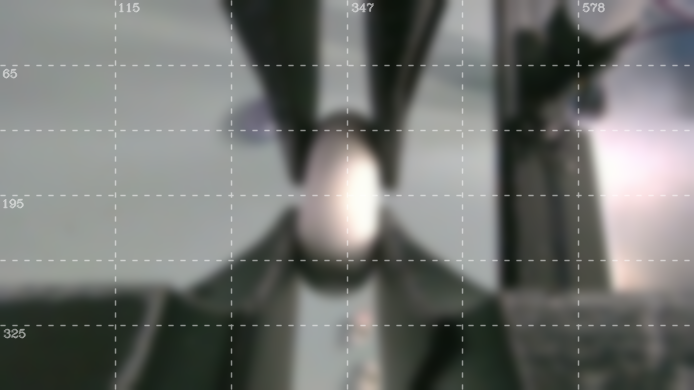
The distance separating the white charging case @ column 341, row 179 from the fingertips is 3.3 centimeters.
